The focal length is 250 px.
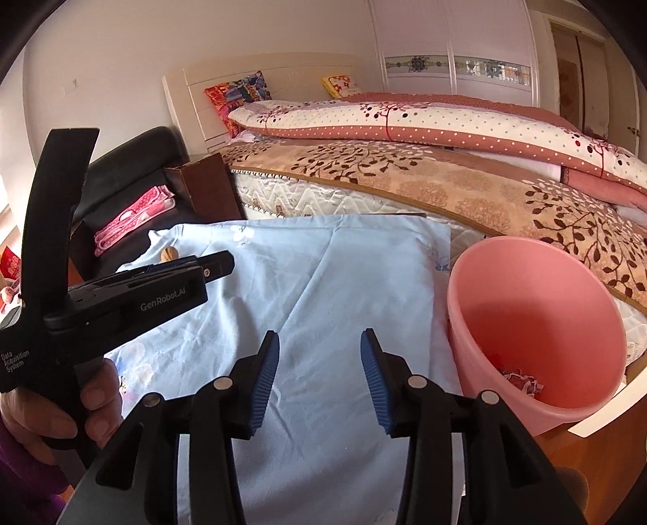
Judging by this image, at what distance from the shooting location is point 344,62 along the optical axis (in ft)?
5.492

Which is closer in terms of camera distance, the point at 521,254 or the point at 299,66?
the point at 521,254

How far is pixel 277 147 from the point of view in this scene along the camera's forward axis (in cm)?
85.9

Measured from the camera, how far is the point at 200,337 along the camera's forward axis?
0.808 ft

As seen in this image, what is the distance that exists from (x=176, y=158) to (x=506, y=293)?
5.058 feet

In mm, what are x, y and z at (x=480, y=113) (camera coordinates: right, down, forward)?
(406, -411, 438)

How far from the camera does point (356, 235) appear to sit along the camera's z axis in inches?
13.02

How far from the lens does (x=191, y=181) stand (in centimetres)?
81.4

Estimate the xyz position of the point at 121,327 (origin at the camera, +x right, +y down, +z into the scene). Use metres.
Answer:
(-0.080, 0.021, 0.074)

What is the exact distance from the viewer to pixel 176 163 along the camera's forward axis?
1120 millimetres

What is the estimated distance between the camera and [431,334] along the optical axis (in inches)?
7.59

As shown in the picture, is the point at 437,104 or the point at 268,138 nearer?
the point at 437,104

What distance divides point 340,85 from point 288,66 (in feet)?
1.566

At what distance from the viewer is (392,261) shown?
0.287 meters

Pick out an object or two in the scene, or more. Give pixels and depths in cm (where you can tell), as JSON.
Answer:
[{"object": "pink bin", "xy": [538, 323]}, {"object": "cloth", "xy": [323, 306], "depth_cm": 25.8}]

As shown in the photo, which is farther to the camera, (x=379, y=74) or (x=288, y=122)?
(x=379, y=74)

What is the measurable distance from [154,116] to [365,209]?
56.96 inches

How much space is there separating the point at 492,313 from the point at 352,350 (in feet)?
0.734
